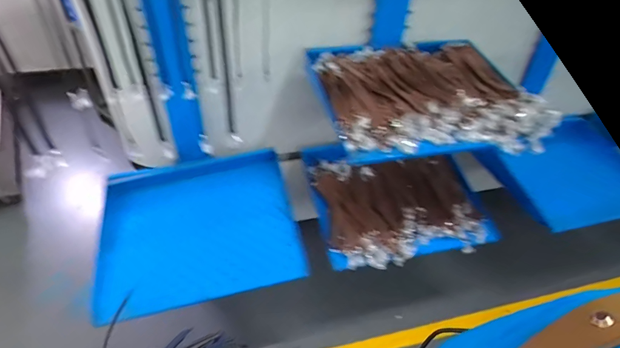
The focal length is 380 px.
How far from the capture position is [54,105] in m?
2.046

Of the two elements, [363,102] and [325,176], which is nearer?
[363,102]

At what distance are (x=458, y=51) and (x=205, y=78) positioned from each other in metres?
0.786

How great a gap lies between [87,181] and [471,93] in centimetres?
197.2

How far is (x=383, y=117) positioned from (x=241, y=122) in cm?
71.6

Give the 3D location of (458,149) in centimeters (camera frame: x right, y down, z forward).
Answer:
(39.9, -6.6, 102.9)

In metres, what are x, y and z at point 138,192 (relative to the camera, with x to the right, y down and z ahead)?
(-0.575, 0.062, 1.282)

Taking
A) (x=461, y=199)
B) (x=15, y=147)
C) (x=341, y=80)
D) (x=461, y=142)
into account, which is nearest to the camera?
(x=461, y=142)

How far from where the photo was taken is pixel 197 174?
4.493ft

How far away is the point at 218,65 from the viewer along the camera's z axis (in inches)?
42.98

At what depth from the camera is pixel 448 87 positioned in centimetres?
109.2

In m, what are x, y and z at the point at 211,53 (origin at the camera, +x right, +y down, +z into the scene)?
(-0.279, -0.342, 1.086)

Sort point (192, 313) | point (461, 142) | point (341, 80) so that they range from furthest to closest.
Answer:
point (192, 313) > point (341, 80) > point (461, 142)

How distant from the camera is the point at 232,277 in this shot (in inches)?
44.78

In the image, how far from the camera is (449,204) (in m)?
1.369

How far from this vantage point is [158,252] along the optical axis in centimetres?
118.7

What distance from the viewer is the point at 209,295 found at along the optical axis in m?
1.103

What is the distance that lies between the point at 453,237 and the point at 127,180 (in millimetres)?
1115

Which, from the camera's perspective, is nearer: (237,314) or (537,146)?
(537,146)

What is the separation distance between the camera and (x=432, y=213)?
1.326 meters

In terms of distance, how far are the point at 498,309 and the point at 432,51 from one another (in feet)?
3.795

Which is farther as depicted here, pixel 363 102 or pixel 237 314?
pixel 237 314

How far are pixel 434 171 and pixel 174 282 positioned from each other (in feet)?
3.260
